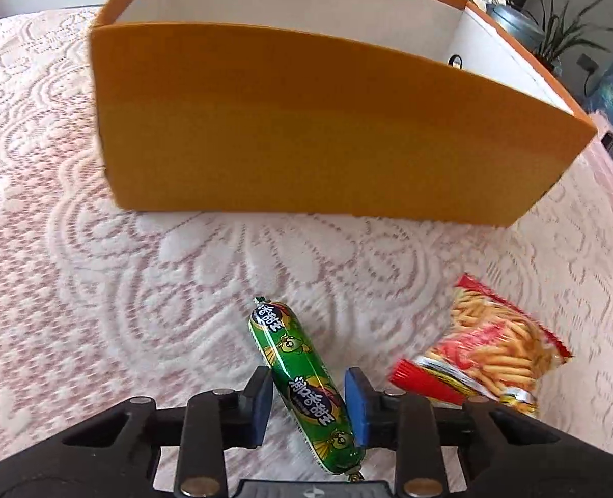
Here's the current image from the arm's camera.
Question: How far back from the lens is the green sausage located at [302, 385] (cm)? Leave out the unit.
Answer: 14.1

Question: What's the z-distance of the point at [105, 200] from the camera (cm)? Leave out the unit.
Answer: 20.3

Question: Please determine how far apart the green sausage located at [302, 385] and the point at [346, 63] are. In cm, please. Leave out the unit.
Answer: 13.2

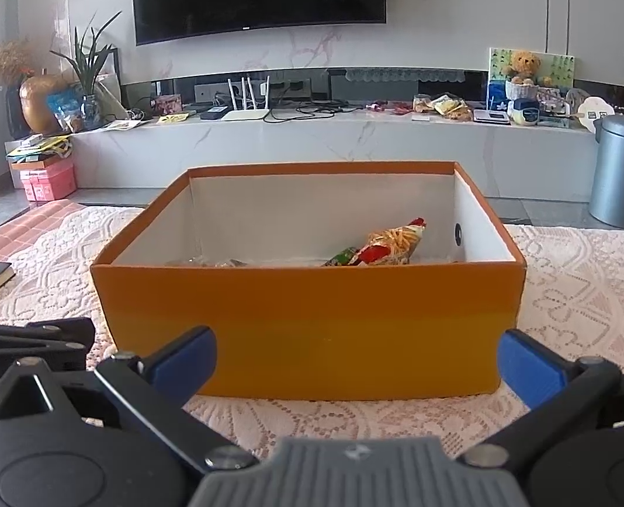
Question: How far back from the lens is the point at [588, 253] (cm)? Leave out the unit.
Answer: 45.5

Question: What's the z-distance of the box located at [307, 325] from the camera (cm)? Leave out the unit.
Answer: 27.4

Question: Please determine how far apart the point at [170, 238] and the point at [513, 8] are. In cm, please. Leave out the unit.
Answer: 171.5

